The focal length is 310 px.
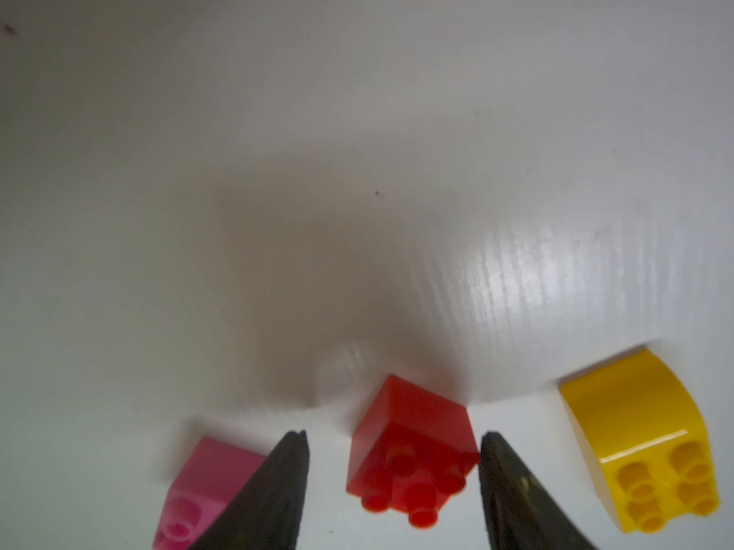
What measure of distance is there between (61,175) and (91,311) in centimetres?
3.8

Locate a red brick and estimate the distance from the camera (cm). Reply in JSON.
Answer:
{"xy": [412, 453], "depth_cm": 8.2}

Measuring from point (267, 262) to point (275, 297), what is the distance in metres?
0.011

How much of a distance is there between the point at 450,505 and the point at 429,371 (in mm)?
66

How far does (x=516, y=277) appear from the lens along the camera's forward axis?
88 mm

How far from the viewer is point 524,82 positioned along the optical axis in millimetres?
69

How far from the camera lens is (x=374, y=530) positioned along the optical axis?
0.134 metres

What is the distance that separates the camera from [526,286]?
0.089 m

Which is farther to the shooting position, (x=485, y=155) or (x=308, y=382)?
(x=308, y=382)

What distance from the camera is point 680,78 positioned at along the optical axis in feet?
0.213

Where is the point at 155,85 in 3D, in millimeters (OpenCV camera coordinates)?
(-49, -42, 77)

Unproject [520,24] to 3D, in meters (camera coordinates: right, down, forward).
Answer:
(0.034, -0.052, 0.065)

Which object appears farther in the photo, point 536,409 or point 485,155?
point 536,409

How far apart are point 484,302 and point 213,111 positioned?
8.7 cm

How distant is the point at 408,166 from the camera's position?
79 mm

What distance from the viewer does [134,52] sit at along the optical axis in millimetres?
75

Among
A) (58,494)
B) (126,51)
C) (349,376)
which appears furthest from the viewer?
(58,494)

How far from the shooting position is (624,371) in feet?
0.307
